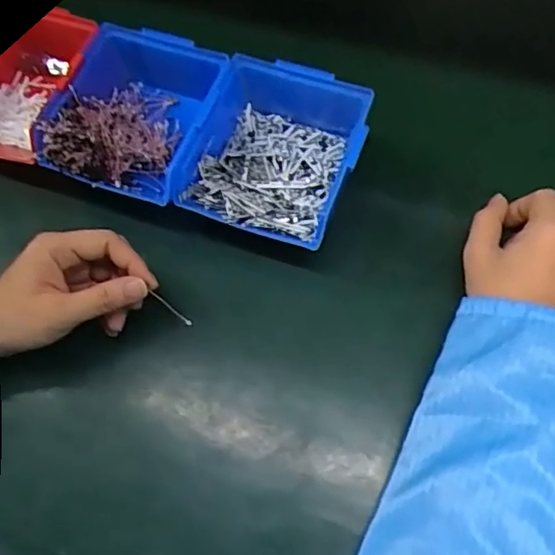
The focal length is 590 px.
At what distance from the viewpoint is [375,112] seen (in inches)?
22.74

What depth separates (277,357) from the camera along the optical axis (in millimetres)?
483

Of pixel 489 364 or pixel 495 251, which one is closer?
pixel 489 364

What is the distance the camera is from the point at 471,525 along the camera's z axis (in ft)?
1.122

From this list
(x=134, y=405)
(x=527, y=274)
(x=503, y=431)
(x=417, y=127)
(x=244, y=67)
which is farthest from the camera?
(x=417, y=127)

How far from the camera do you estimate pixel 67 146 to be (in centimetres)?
49.9

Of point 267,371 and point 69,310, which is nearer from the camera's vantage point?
point 69,310

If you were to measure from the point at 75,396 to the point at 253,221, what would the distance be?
0.646 ft

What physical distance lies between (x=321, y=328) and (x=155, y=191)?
190mm

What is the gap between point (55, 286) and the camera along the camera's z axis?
0.431 m

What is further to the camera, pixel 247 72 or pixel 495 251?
pixel 247 72

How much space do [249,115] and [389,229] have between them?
0.178 meters

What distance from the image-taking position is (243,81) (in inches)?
20.97

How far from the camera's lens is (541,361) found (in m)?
0.375

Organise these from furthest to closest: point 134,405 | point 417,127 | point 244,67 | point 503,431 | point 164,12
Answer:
1. point 164,12
2. point 417,127
3. point 244,67
4. point 134,405
5. point 503,431

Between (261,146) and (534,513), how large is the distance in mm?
343

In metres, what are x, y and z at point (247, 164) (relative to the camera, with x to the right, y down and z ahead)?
(-0.025, -0.096, 0.504)

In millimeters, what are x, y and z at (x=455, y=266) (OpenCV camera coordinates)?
(137, -8, 457)

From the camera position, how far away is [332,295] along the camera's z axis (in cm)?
48.2

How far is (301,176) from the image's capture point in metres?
0.494

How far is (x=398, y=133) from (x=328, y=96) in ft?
0.474

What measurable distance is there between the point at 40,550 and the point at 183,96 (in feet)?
1.351

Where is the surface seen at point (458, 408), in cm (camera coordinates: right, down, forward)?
(11.8, 8.5, 38.5)
